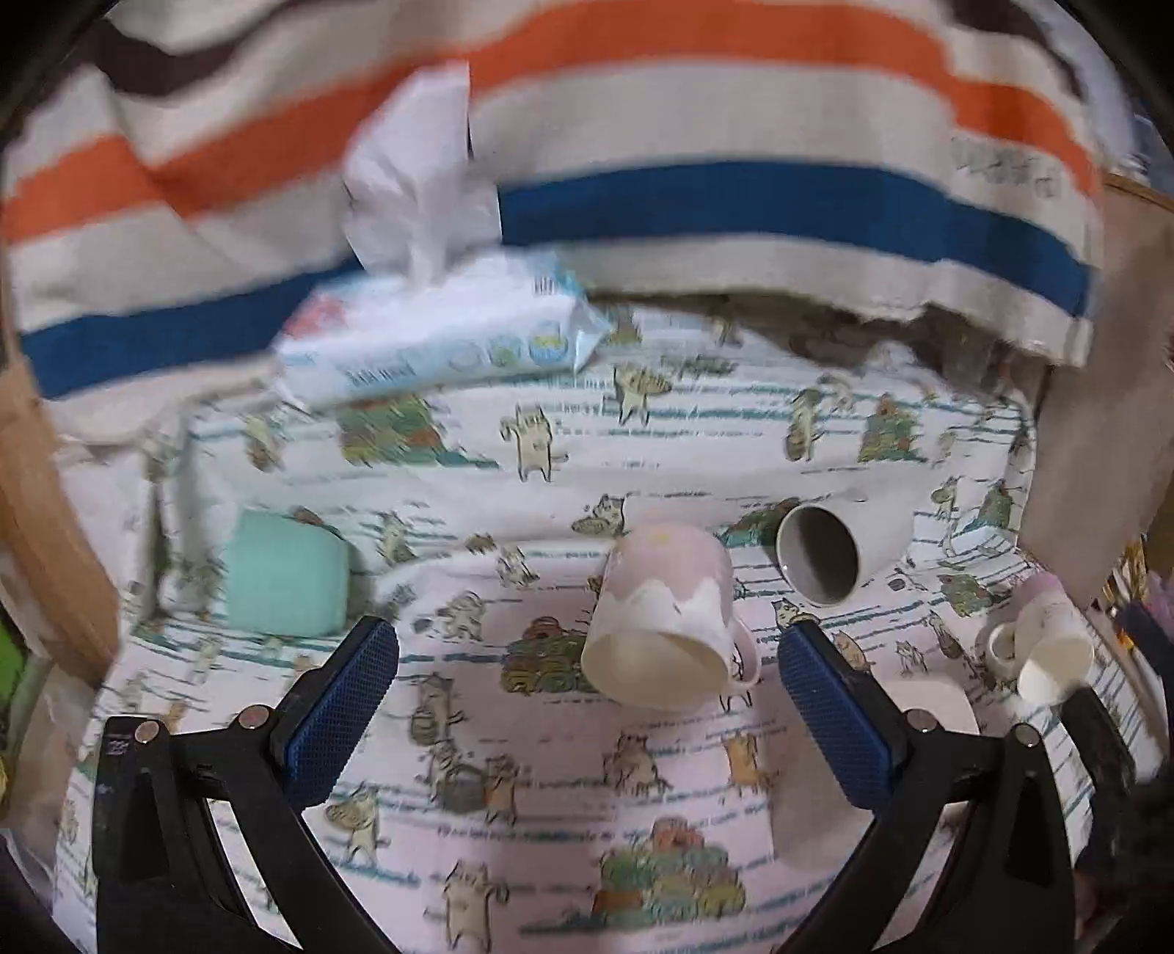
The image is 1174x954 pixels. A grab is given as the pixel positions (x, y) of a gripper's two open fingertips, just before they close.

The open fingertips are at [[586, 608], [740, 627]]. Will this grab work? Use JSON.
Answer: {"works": true}

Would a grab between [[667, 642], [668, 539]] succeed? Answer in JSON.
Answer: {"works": false, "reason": "finger_hits_object"}

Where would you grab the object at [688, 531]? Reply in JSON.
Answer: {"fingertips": [[590, 594], [739, 616]]}

